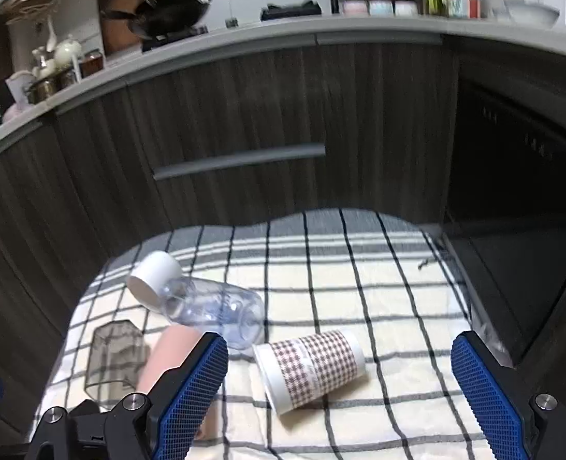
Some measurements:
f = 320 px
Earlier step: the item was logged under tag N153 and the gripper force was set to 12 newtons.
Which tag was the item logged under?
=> The item was logged under tag N153.
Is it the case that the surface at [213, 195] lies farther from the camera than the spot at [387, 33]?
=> Yes.
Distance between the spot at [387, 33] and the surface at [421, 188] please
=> 526 mm.
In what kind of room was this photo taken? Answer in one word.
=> Kitchen
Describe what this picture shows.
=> A robot gripper reaches toward several cups and a clear bottle lying on a striped cloth, with dark cabinets and a countertop behind them.
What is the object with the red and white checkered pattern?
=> A paper cup
